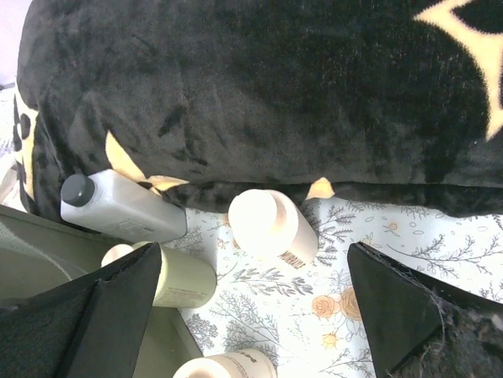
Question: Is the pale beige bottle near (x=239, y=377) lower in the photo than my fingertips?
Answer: yes

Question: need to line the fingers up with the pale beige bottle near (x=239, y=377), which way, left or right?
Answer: left

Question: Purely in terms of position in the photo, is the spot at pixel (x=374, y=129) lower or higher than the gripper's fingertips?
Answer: higher

